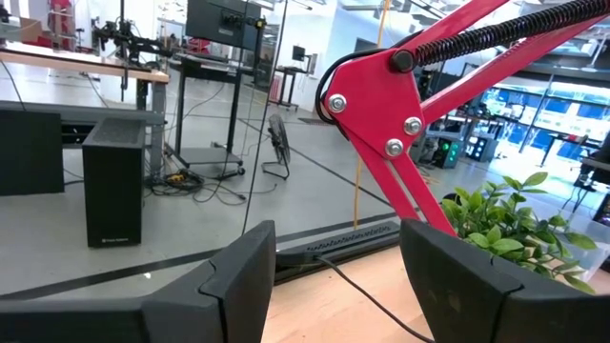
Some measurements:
[request] How far forward must the end effector still travel before its fingertips draw level with the plant at x=498, y=225 (centimetres)? Roughly is fine.
[reply] 23 centimeters
[request] Looking at the image, how far left or right of the fingertips is the plant at x=498, y=225 (centimetres)? Roughly is fine.
[reply] right by 22 centimeters
